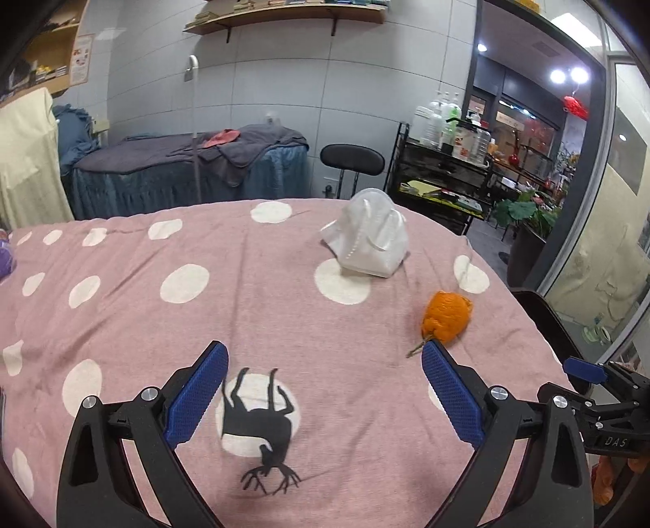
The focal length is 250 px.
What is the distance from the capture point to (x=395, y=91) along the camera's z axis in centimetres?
99.4

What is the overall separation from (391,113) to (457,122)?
52.8cm

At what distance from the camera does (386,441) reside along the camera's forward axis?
0.15 meters

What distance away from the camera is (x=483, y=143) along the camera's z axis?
2.203 feet

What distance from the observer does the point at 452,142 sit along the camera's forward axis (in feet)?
2.35

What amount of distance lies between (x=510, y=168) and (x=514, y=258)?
96.15 inches

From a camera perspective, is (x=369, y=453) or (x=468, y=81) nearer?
(x=369, y=453)

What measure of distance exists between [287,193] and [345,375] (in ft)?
3.15

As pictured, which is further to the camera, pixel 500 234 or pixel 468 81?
pixel 500 234

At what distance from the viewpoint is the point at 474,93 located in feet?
9.14

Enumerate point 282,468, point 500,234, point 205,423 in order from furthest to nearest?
point 500,234 → point 205,423 → point 282,468

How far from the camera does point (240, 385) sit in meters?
0.18

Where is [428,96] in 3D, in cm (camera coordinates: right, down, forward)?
(52.2, -89.7, 95.8)

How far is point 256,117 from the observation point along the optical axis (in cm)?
125.2

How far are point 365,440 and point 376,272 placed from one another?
19.7 cm

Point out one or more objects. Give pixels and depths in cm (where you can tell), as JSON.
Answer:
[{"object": "orange peel", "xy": [447, 315], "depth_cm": 25.3}, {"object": "dark trash bin", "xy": [544, 321]}, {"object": "white face mask", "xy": [368, 240], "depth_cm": 26.5}, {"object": "pink polka-dot cloth", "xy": [244, 309], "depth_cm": 24.6}, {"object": "black stool", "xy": [352, 161], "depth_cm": 109.7}, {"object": "massage bed", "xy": [191, 175]}]

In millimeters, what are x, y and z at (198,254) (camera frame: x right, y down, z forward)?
(-177, -25, 314)

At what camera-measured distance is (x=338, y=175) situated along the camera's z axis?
4.436 ft
